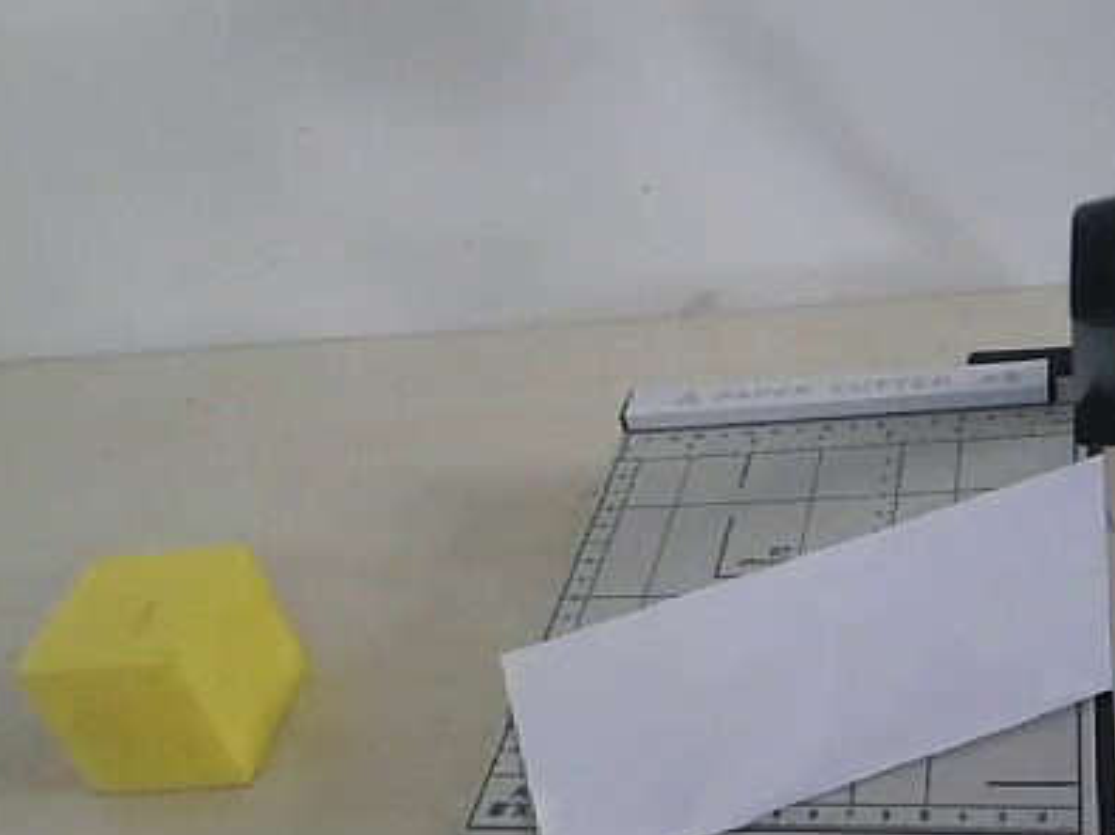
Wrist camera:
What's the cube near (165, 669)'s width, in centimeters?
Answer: 9.4
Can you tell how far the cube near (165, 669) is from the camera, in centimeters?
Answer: 45.1
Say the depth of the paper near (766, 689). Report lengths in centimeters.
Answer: 41.3
